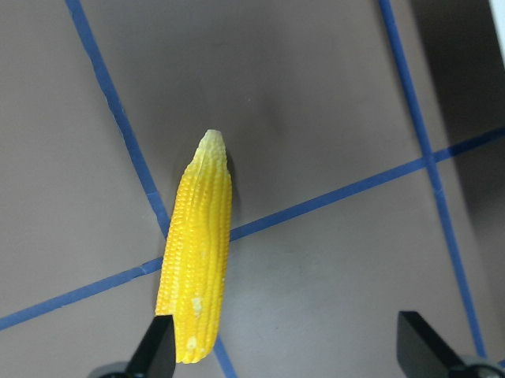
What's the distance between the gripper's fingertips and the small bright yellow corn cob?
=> 4.5 inches
